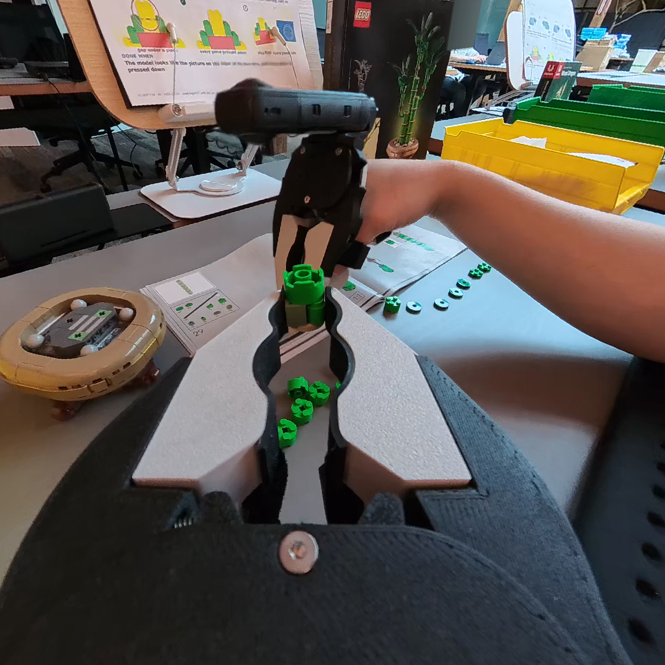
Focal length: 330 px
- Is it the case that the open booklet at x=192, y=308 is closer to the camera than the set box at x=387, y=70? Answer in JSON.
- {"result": true}
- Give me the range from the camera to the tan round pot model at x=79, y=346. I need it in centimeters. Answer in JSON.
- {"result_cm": 20.4}
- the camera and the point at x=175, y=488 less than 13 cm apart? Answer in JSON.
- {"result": true}
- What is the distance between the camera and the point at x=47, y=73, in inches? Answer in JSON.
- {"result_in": 44.6}
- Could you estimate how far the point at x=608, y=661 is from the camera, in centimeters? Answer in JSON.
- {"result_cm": 4.7}
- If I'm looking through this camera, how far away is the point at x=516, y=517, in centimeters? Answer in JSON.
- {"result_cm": 6.2}
